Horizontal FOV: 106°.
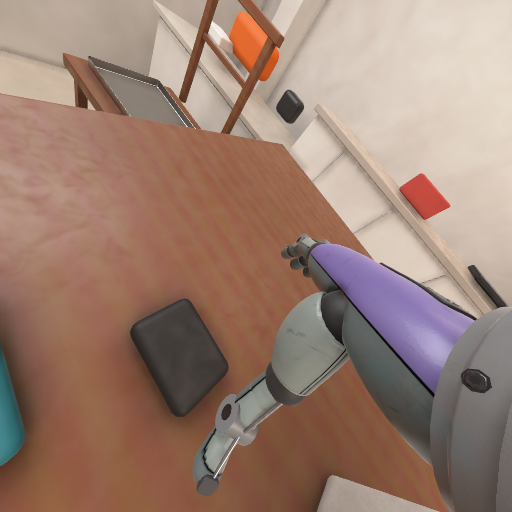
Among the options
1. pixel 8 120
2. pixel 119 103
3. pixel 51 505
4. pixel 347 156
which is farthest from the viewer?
pixel 347 156

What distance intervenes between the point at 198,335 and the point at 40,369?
14.7 cm

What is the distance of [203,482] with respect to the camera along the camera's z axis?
0.281 ft

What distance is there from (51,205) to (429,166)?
217.2 centimetres

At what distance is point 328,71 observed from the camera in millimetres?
1681

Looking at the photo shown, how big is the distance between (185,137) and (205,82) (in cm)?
98.5

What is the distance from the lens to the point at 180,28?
3.811ft

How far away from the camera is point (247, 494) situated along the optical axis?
226 mm

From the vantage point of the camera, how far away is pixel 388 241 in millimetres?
1060

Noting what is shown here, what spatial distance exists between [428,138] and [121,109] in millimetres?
2007

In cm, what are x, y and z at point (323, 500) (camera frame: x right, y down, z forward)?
(9.2, 33.3, 26.3)

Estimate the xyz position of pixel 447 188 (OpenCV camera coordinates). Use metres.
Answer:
(1.499, -0.528, 1.508)

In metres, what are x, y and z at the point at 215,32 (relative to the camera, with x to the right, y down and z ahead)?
(-0.228, -1.257, 1.084)

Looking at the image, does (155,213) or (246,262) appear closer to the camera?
(155,213)

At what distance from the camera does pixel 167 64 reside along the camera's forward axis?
1.271 meters

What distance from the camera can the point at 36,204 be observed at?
0.246 m

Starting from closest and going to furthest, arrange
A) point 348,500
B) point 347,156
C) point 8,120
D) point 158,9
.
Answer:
1. point 348,500
2. point 8,120
3. point 347,156
4. point 158,9

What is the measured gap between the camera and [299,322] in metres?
0.082

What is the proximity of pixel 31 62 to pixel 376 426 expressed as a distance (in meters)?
2.442

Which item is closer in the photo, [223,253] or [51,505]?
[51,505]

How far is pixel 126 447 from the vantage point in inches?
7.51

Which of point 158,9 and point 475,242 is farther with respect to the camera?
point 475,242

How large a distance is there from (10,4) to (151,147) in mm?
1698
